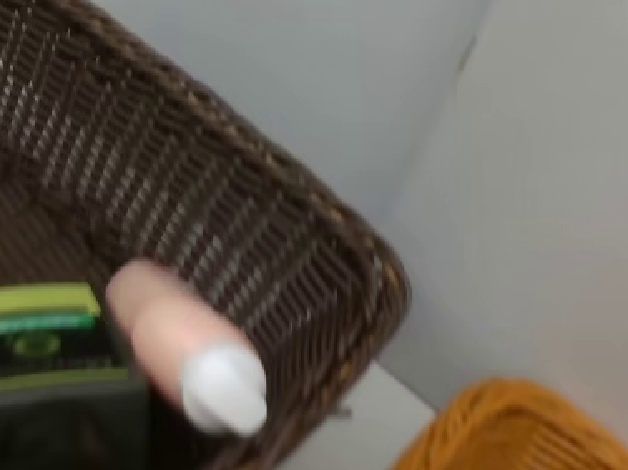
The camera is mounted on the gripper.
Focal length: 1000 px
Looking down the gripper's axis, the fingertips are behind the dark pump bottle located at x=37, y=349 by nineteen centimetres.
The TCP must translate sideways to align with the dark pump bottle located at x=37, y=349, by nine centimetres left.
